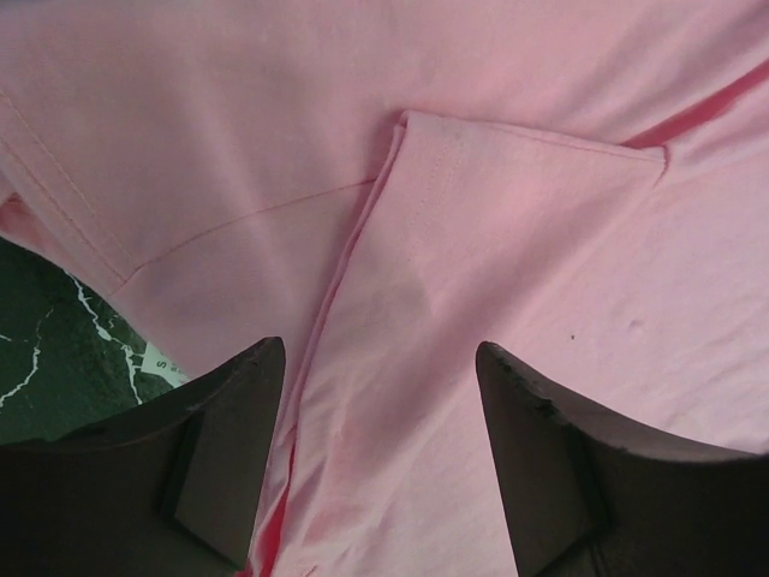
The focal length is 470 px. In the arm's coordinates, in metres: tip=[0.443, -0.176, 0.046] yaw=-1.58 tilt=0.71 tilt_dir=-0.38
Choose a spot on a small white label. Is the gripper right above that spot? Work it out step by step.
Small white label: pixel (156, 363)
Going straight down, the gripper lands at: (358, 329)
Error right in the image ≈ -0.071 m
Error up in the image ≈ -0.009 m
Image right, in the arm's axes = (cos(yaw), sin(yaw)) = (cos(-1.58), sin(-1.58)) = (-0.009, -1.000)
Image up, in the arm's axes = (-sin(yaw), cos(yaw)) = (1.000, -0.009)
Move = error right · image right + error up · image up = -0.071 · (-0.009, -1.000) + (-0.009) · (1.000, -0.009) = (-0.008, 0.071) m
New position = tip + move = (0.443, -0.176) + (-0.008, 0.071) = (0.435, -0.105) m
Distance to move = √((-0.008)² + 0.071²) = 0.071 m
Lined up (within 0.02 m)? 0.071 ≥ 0.02, so no
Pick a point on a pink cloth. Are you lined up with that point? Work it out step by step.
Pink cloth: pixel (388, 185)
Going straight down, the gripper lands at: (358, 329)
Error right in the image ≈ 0.009 m
Error up in the image ≈ 0.053 m
Image right, in the arm's axes = (cos(yaw), sin(yaw)) = (cos(-1.58), sin(-1.58)) = (-0.009, -1.000)
Image up, in the arm's axes = (-sin(yaw), cos(yaw)) = (1.000, -0.009)
Move = error right · image right + error up · image up = 0.009 · (-0.009, -1.000) + 0.053 · (1.000, -0.009) = (0.053, -0.009) m
New position = tip + move = (0.443, -0.176) + (0.053, -0.009) = (0.496, -0.185) m
Distance to move = √(0.053² + (-0.009)²) = 0.054 m
Lined up (within 0.02 m)? 0.054 ≥ 0.02, so no
